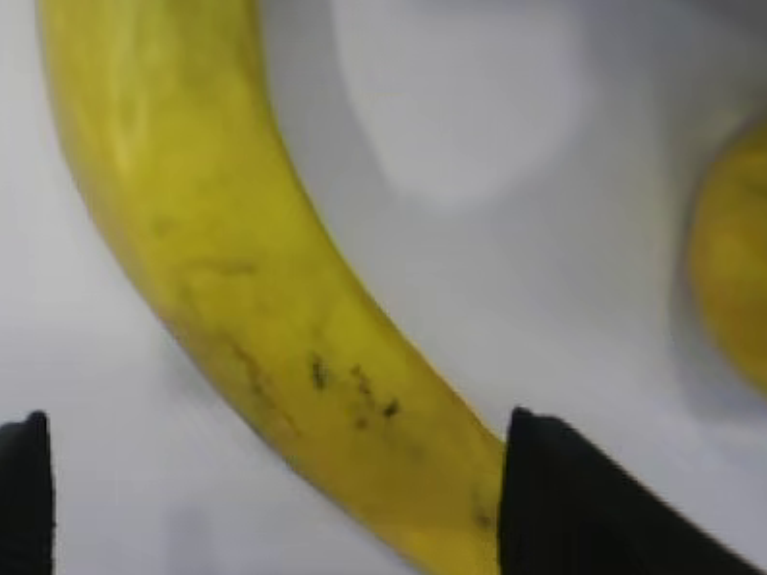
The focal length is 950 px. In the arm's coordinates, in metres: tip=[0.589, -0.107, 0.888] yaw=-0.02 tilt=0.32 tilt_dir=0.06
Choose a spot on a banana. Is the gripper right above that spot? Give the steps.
Banana: pixel (227, 240)
Spot straight below the gripper: (194, 344)
Error right in the image ≈ 0.007 m
Error up in the image ≈ 0.017 m
Image right, in the arm's axes = (cos(yaw), sin(yaw)) = (cos(-0.02), sin(-0.02)) = (1.000, -0.020)
Image up, in the arm's axes = (-sin(yaw), cos(yaw)) = (0.020, 1.000)
Move = error right × image right + error up × image up = 0.007 × (1.000, -0.020) + 0.017 × (0.020, 1.000) = (0.007, 0.017) m
New position = tip + move = (0.589, -0.107) + (0.007, 0.017) = (0.596, -0.090) m
Distance to move = √(0.007² + 0.017²) = 0.018 m
Lined up (within 0.02 m)? 0.018 < 0.02, so yes
